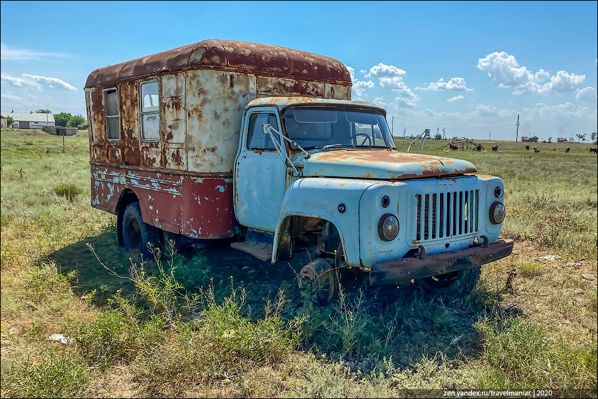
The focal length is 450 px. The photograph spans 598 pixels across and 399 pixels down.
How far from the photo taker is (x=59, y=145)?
38125 millimetres

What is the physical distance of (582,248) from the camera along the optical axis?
23.0ft

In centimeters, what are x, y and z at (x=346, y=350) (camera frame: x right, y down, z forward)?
(41, 130, 386)

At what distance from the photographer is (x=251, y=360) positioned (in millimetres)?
3697

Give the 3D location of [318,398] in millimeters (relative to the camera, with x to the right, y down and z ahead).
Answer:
(141, 1435, 3230)

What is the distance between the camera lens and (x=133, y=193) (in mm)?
7262

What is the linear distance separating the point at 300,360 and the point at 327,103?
9.52 feet

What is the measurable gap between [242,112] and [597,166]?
19.2 meters

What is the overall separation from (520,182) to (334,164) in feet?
45.0

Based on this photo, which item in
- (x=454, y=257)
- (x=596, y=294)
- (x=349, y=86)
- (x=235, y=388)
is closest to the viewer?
(x=235, y=388)

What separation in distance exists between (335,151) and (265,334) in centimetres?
211

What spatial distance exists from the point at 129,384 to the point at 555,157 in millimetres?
30514

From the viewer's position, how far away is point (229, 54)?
546cm

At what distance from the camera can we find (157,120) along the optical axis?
6.17 meters

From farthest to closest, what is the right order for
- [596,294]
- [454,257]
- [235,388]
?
[596,294]
[454,257]
[235,388]

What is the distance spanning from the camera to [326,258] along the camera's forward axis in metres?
4.64

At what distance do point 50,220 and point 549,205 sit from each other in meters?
10.9

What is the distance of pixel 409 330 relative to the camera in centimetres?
435

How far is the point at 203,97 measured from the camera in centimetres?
542

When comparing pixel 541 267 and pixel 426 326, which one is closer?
pixel 426 326

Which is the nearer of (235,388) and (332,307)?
(235,388)

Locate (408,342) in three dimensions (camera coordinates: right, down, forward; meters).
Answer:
(1.01, 1.31, 4.12)

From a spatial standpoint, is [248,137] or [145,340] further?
[248,137]
